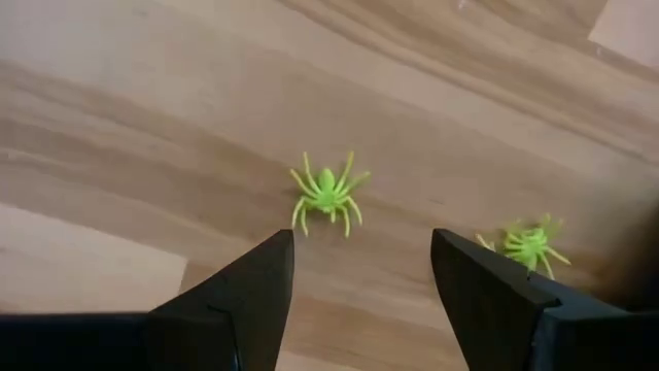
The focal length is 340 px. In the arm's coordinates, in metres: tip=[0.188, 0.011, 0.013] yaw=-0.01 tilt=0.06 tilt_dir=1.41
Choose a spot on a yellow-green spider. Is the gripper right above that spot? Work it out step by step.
Yellow-green spider: pixel (327, 191)
Going straight down, the gripper lands at: (361, 211)
Gap right in the image ≈ -0.014 m
Gap up in the image ≈ 0.010 m
Image right, in the arm's axes = (cos(yaw), sin(yaw)) = (cos(-0.01), sin(-0.01)) = (1.000, -0.010)
Image up, in the arm's axes = (-sin(yaw), cos(yaw)) = (0.010, 1.000)
Move = gap right × image right + gap up × image up = -0.014 × (1.000, -0.010) + 0.010 × (0.010, 1.000) = (-0.014, 0.010) m
Target = tip + move = (0.188, 0.011) + (-0.014, 0.010) = (0.174, 0.021) m
Length of the move = √((-0.014)² + 0.010²) = 0.017 m
Lined up (within 0.02 m)? 0.017 < 0.02, so yes
